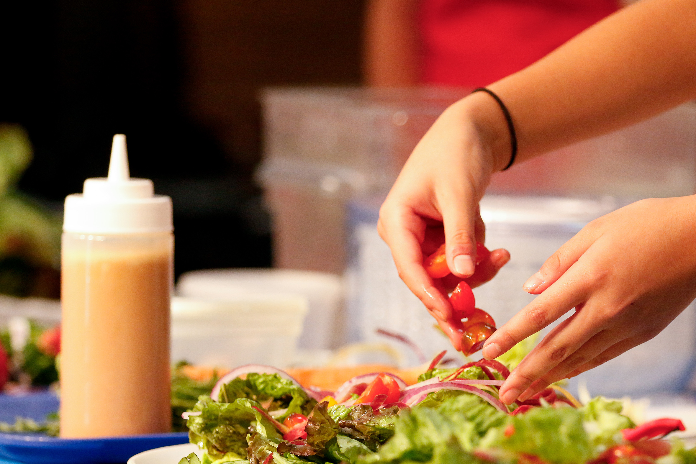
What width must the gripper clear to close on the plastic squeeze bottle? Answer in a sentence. The plastic squeeze bottle is roughly 70 mm across.
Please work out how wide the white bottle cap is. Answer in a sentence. The width across the white bottle cap works out to 70 mm.
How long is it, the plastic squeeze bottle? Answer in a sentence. Lengthwise, the plastic squeeze bottle comes in at around 198 mm.
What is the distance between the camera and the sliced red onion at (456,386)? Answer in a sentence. The sliced red onion at (456,386) appears at a camera distance of 846 mm.
